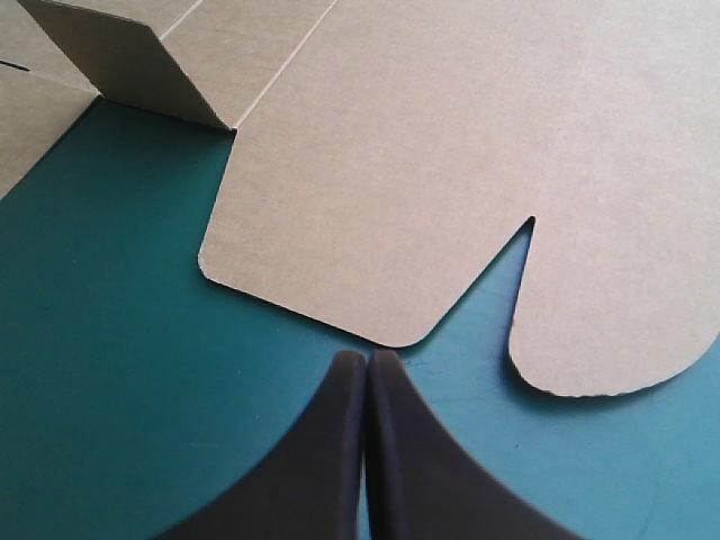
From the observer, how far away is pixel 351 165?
0.322 m

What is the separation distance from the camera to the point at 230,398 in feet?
0.808

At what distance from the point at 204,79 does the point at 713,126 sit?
0.319 meters

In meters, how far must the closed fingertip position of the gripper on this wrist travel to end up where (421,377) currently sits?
0.133

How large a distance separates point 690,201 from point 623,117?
6.9 centimetres

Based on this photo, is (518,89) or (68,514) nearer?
(68,514)

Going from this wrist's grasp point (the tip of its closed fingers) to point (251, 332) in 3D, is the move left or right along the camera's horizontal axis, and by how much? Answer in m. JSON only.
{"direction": "left", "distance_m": 0.052}

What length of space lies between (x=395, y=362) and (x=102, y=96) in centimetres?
31.9

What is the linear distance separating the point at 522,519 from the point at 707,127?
1.142ft

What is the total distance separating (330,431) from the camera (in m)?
0.085

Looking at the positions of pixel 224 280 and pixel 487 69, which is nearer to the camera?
pixel 224 280

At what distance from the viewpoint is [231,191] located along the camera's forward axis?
312 mm

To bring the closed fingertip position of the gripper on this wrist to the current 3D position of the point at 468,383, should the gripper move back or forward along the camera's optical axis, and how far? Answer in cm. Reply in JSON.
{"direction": "forward", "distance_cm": 12.6}

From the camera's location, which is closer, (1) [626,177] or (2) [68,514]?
(2) [68,514]

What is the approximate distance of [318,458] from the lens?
7.8cm

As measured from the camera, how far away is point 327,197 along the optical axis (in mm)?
309

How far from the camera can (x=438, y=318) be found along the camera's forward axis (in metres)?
0.264

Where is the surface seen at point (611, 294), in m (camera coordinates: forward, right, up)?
(0.274, 0.124, -0.025)

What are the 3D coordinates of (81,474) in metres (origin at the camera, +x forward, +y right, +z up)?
(0.230, -0.113, -0.094)

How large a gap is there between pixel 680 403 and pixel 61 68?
0.408 meters

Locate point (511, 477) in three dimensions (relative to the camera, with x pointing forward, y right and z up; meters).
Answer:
(0.226, 0.062, -0.094)

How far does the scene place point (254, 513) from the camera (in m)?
0.063

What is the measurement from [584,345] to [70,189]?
0.926 feet

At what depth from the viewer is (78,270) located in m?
0.285

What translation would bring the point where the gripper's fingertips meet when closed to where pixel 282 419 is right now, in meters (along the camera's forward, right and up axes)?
(0.119, -0.034, -0.044)
